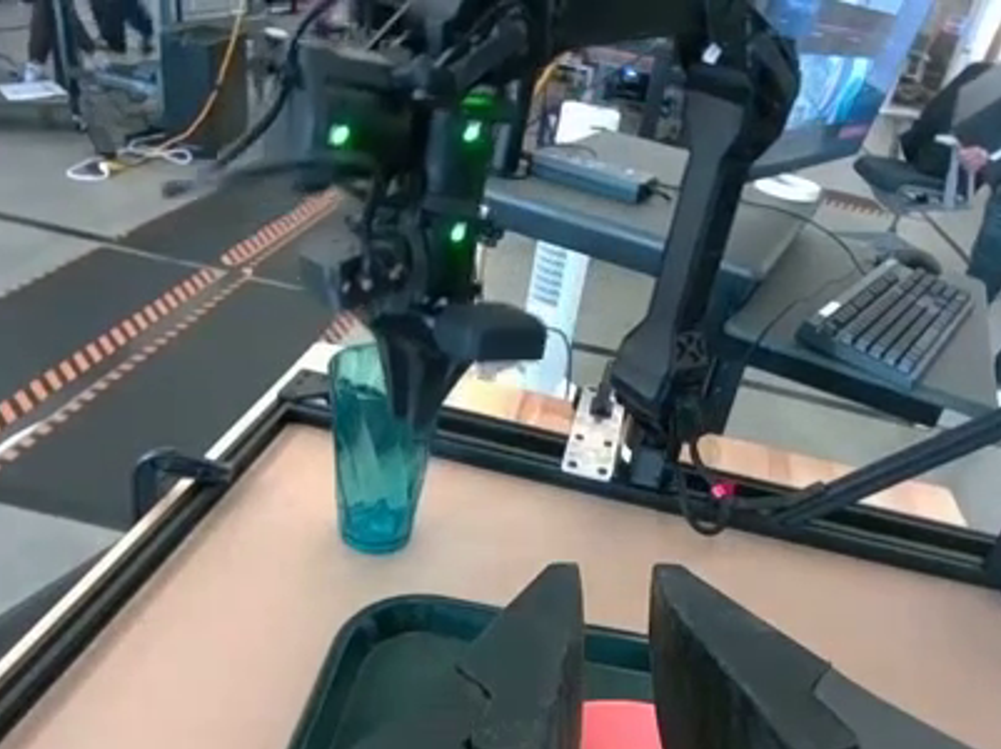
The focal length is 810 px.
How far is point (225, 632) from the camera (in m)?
0.632
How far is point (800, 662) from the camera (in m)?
0.076
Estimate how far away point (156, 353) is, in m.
3.036
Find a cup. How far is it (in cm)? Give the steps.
Position in the image: (378, 445)
Endpoints: (335, 451), (428, 446)
Apparent size = √((428 − 335)² + (451 − 446)²) = 93 px
True size ≈ 7.7 cm
Depth = focal length × true size ÷ apparent size = 810 × 7.7 ÷ 93 = 67.1 cm
